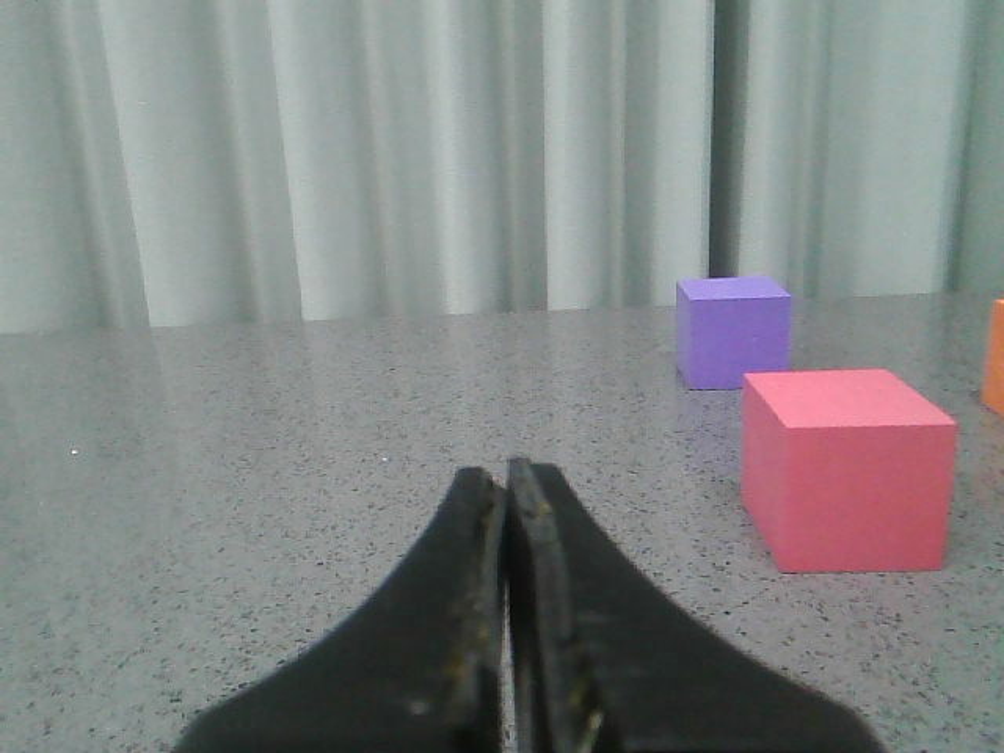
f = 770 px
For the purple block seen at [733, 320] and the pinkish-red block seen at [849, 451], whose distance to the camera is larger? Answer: The purple block.
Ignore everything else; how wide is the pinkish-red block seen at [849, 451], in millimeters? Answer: 80 mm.
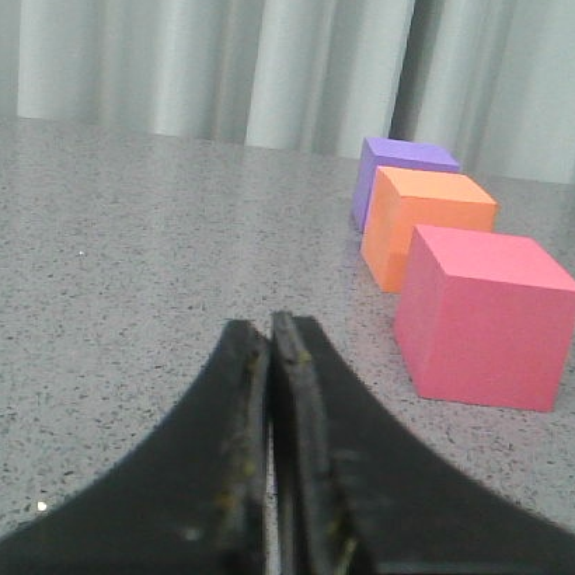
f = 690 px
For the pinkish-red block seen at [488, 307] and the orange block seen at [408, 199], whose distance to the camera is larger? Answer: The orange block.
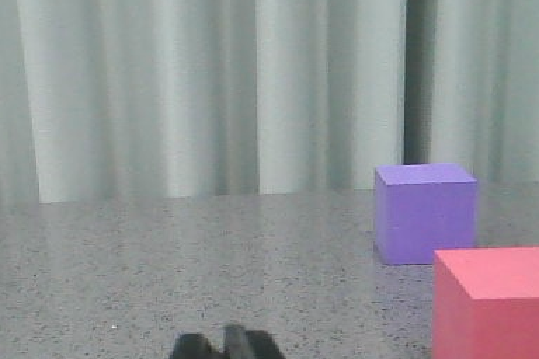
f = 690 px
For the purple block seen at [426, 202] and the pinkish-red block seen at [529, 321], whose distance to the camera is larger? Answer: The purple block.
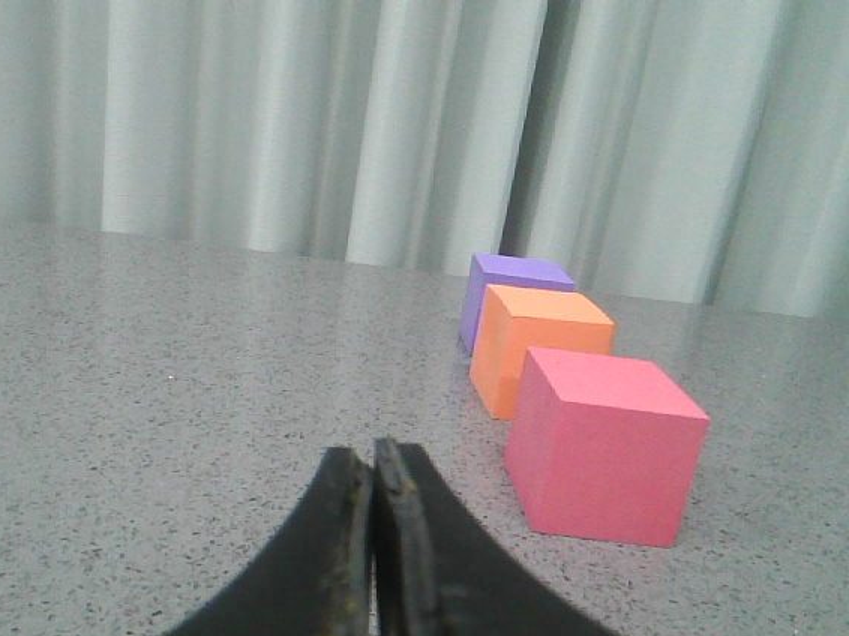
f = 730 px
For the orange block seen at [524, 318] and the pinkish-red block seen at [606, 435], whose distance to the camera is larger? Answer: The orange block.
